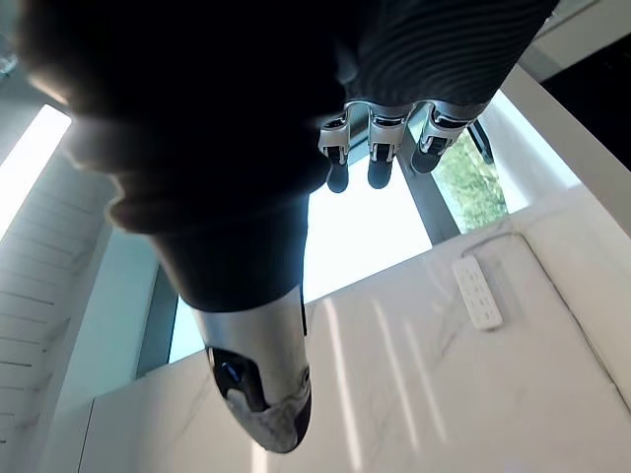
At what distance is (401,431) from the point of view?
67.1 cm

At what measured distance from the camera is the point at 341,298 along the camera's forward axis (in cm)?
87.8

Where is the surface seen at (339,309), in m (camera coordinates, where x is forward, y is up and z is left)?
(0.865, -0.179, -0.093)

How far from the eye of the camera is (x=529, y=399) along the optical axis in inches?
23.09

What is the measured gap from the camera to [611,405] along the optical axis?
523 mm

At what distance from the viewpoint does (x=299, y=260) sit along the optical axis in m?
0.065

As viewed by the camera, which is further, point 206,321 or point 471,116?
point 471,116

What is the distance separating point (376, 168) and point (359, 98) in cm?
10.2

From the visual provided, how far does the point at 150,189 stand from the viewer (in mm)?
49

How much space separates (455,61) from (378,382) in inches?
30.48

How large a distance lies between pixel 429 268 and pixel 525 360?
0.926 ft

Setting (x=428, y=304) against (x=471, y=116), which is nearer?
(x=471, y=116)

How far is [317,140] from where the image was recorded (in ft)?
0.192

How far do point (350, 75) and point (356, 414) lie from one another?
0.812 metres

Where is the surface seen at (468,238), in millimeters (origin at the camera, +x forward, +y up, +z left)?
(772, 25, -419)

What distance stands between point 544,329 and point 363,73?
752mm

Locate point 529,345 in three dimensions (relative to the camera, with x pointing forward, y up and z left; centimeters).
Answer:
(62.1, -20.3, -46.6)

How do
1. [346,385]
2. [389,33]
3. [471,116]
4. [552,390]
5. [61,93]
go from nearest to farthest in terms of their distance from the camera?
[61,93], [389,33], [471,116], [552,390], [346,385]

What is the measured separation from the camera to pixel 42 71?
0.046 metres

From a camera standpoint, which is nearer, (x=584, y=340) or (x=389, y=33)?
(x=389, y=33)

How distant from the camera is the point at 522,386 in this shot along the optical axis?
0.600 metres

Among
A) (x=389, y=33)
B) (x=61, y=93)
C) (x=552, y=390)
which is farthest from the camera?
(x=552, y=390)

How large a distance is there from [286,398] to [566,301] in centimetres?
65.7
